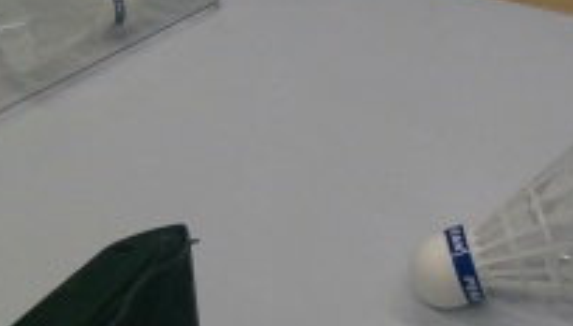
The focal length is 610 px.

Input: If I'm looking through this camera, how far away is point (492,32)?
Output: About 35.0 cm.
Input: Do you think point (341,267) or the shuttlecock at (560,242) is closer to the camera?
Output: The shuttlecock at (560,242).
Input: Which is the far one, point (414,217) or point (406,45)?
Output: Point (406,45).
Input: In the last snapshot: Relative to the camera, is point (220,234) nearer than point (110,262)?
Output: No.
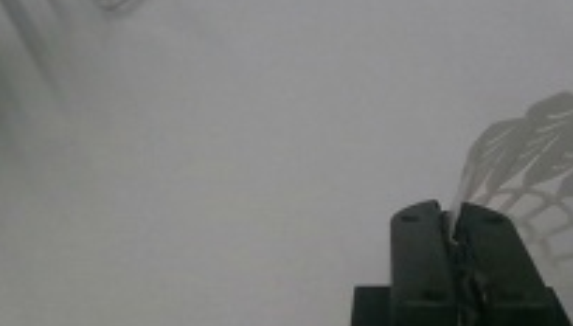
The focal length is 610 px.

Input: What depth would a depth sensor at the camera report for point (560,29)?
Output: About 20.3 cm.
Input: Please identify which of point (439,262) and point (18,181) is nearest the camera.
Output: Point (439,262).
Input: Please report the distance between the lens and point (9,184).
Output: About 27.6 cm.
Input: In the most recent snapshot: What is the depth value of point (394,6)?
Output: About 23.5 cm.
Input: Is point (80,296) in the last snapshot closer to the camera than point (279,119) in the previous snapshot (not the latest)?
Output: Yes.
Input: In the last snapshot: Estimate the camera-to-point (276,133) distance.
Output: About 23.2 cm.
